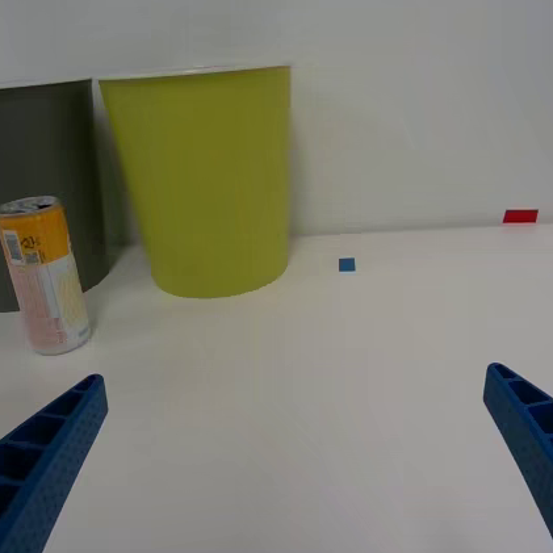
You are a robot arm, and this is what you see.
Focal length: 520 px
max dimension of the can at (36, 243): 13.9 cm
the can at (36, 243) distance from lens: 42.1 cm
